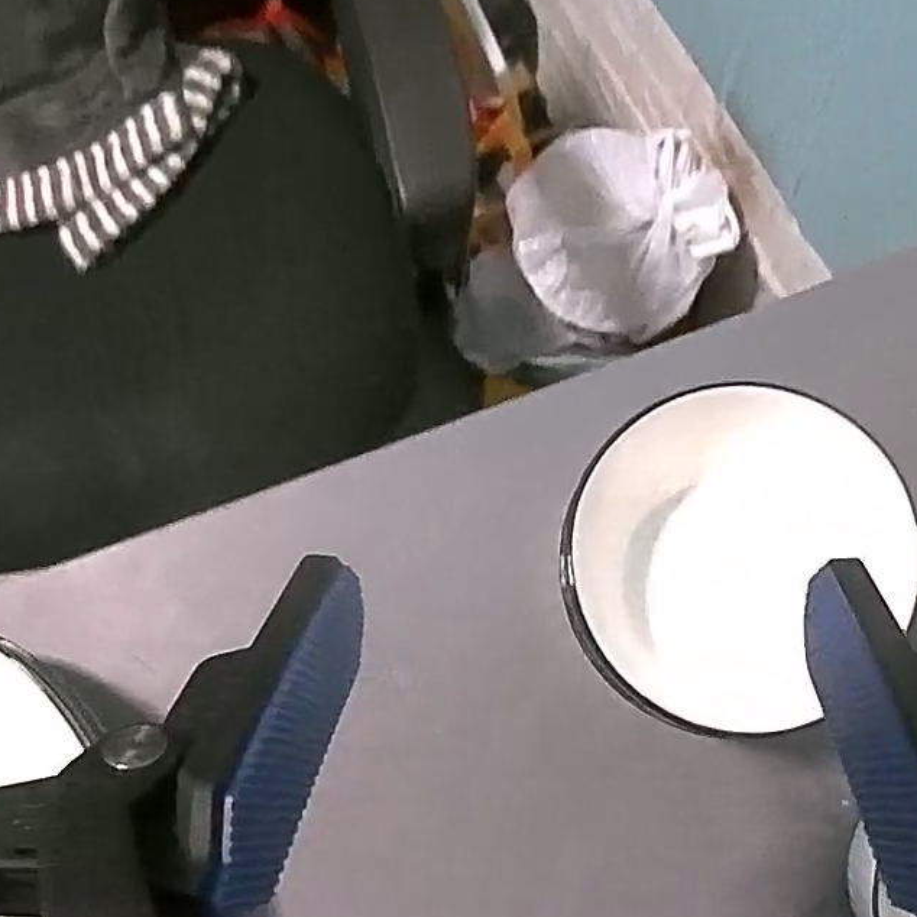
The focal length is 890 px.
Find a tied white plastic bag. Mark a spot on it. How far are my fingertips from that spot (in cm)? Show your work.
Where the fingertips would meet: at (577, 572), depth ~ 13.1 cm
Tied white plastic bag: at (619, 223), depth ~ 77.0 cm
Ahead = object depth - fingertip depth = 77.0 - 13.1 = 63.9 cm
Right of the fingertips ~ 3.6 cm
Down from the fingertips ~ -13.7 cm
Distance = sqrt(ahead**2 + right**2 + down**2) = sqrt(63.9**2 + 3.6**2 + (-13.7)**2) = 65.5 cm
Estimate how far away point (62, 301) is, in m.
0.586
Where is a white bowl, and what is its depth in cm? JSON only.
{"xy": [715, 504], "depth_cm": 32.6}
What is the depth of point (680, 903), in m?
0.275
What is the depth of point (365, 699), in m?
0.298
